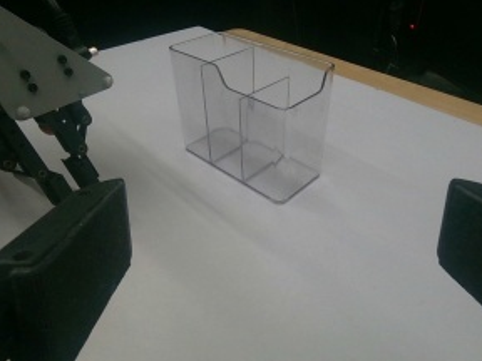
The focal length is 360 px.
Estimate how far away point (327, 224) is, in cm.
27.6
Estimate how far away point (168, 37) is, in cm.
66.4
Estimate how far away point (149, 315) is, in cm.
21.6
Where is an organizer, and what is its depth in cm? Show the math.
Position in the image: (276, 84)
Edges: (178, 97), (323, 138)
Size in the image = √((323 − 178)² + (138 − 97)²) = 151 px
Actual size ≈ 13.0 cm
Depth = focal length × actual size ÷ size in the image = 360 × 13.0 ÷ 151 = 31.0 cm
